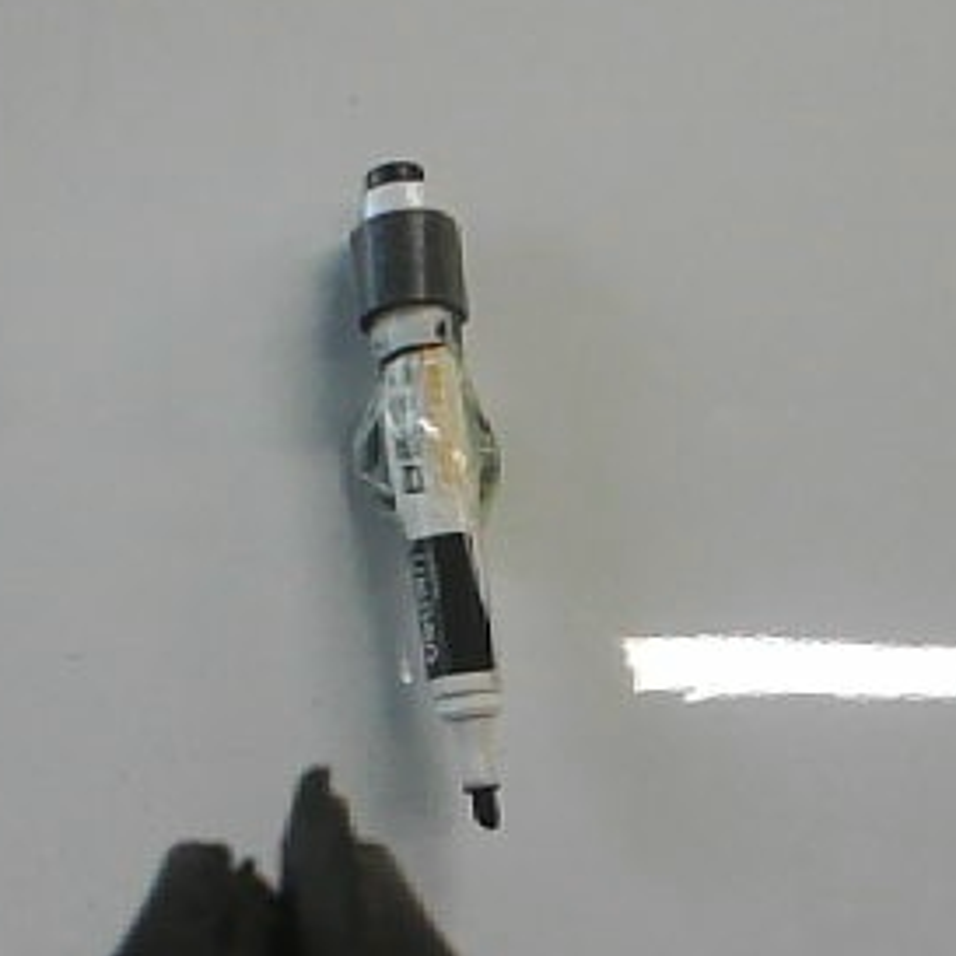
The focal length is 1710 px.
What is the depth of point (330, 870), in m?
0.114
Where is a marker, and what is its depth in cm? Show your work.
Pixel: (428, 456)
Opposite edges: (375, 168), (496, 829)
Apparent span = sqrt((496 - 375)^2 + (829 - 168)^2) = 672 px
True span: about 13.8 cm
Distance = focal length * true span / apparent span = 1710 * 13.8 / 672 = 35.1 cm
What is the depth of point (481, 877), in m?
0.361
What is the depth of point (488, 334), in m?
0.376
